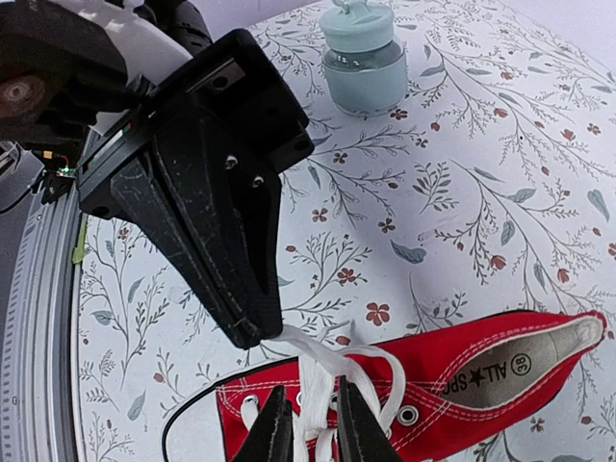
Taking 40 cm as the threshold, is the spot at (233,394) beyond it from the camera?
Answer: No.
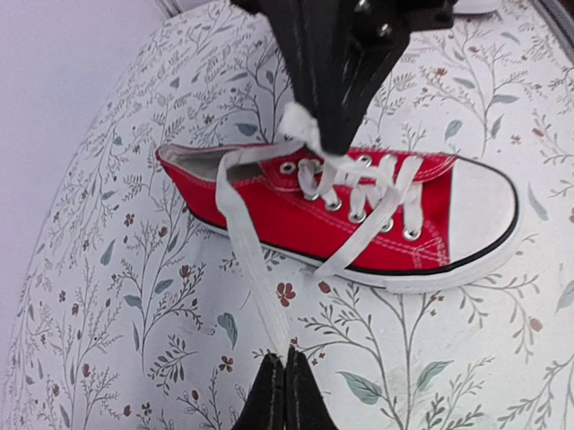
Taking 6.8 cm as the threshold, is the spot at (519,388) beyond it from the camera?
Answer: Yes.
